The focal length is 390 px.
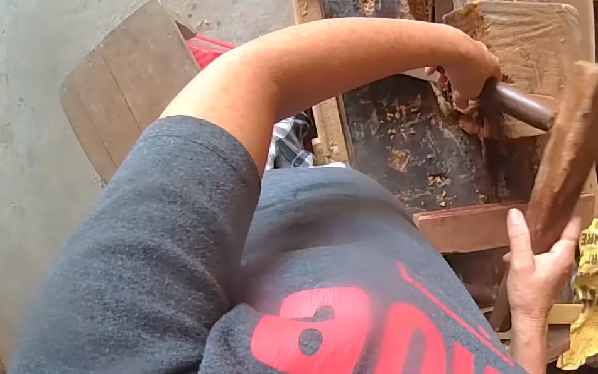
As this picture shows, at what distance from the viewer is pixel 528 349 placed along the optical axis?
0.324 m

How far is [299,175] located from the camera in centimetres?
39.0

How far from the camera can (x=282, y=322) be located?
0.150 meters

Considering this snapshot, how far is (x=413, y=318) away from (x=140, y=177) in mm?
142

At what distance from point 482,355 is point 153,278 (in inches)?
7.13

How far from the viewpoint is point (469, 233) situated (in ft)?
1.904

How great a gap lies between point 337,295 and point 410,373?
0.164 ft

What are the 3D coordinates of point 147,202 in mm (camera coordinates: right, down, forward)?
(-63, 6, 150)

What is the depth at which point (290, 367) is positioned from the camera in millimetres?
138

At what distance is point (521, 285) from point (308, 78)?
280 millimetres

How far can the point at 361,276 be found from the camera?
18.4 cm

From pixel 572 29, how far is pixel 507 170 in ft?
0.928

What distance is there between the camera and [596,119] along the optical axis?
256mm

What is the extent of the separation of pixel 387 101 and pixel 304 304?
1.470 ft

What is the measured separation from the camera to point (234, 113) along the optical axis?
0.657ft

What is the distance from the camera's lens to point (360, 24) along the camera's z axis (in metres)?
0.264

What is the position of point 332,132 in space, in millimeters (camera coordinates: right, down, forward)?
(55, -90, 641)

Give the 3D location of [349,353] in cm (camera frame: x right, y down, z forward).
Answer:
(1.8, 6.8, 14.8)
